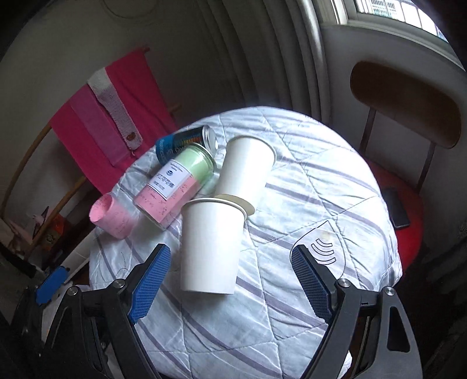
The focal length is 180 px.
[request] To make 'the white paper cup at (213, 223) is ___ the camera than the blue can at (171, 145)' false, which would you put in the blank, farther from or closer to?
[reply] Farther from
[request] If this photo were printed on thin paper and held up to a light, would the pink cup at (107, 213) look to the left or right of the white paper cup at (213, 223) when seen from the front?
[reply] Left
[request] From the camera's perspective, is 'to the right of the white paper cup at (213, 223)' a wrong description of where the pink cup at (107, 213) is?
[reply] Yes
[request] If a level laser beam moves downward across the image from its top, which of the pink cup at (107, 213) or the blue can at (171, 145) does it cross first?
[reply] The blue can
